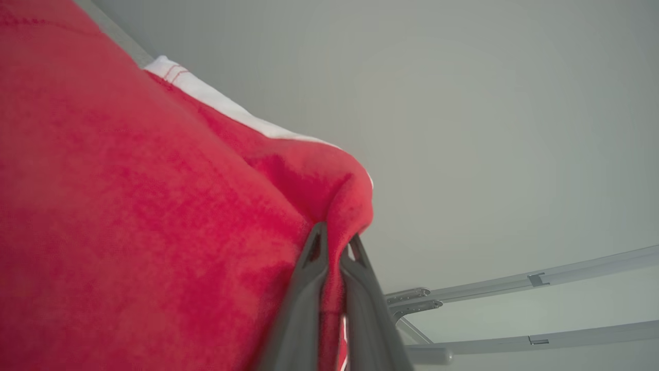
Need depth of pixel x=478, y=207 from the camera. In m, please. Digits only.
0.454
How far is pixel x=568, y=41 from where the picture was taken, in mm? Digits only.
296
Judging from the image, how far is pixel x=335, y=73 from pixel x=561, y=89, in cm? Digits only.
31.0
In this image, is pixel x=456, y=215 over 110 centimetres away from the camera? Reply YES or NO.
NO
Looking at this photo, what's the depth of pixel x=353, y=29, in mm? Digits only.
354
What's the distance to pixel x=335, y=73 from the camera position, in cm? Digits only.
39.1
